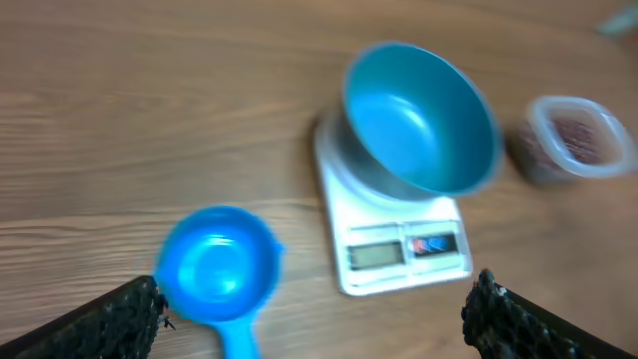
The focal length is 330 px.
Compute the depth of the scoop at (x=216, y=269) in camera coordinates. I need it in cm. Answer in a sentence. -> The scoop at (x=216, y=269) has a depth from the camera of 27.5 centimetres.
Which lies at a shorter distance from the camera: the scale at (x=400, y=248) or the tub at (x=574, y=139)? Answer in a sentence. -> Looking at the scale at (x=400, y=248) and the tub at (x=574, y=139), the camera sits closer to the scale.
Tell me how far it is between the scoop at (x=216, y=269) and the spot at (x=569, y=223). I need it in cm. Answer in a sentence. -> Between the scoop at (x=216, y=269) and the spot at (x=569, y=223), the distance is 48.8 centimetres.
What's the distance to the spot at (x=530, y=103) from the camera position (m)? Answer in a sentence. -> The estimated depth of the spot at (x=530, y=103) from the camera is 0.560 metres.
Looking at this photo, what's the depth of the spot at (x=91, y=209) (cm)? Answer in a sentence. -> Looking through the camera, the spot at (x=91, y=209) is about 26.8 centimetres away.
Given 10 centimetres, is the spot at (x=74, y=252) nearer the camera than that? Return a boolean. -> false
